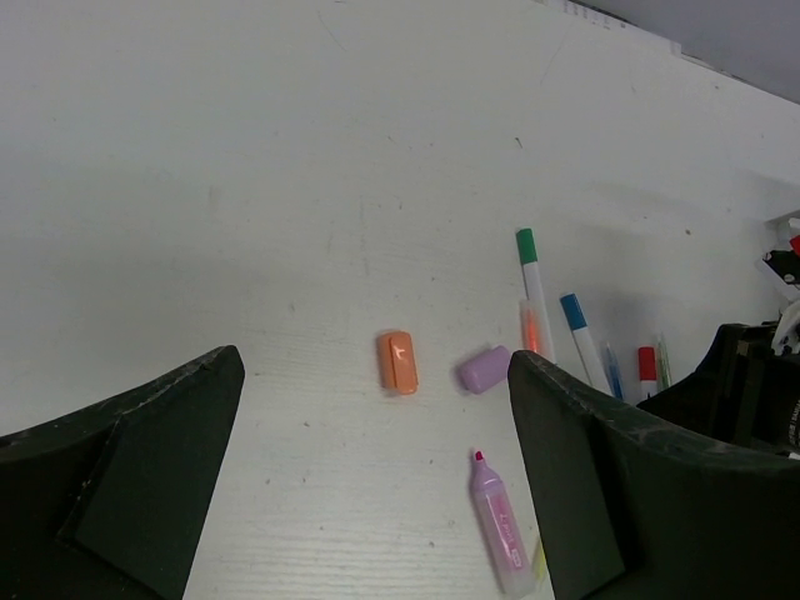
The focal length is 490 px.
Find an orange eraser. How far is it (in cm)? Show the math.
Location: (398, 363)
Opposite edges: (392, 330), (401, 394)
Size in pixels = sqrt((401 - 392)**2 + (394 - 330)**2) = 65 px
True size ~ 4.6 cm
Depth = focal length * true size / size in pixels = 490 * 4.6 / 65 = 34.7 cm
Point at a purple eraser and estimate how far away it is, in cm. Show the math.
Location: (483, 370)
Opposite edges: (477, 354), (493, 385)
Size in pixels = sqrt((493 - 477)**2 + (385 - 354)**2) = 35 px
True size ~ 2.6 cm
Depth = focal length * true size / size in pixels = 490 * 2.6 / 35 = 36.4 cm
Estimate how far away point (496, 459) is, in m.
0.372
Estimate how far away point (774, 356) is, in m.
0.306
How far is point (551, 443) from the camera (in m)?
0.111
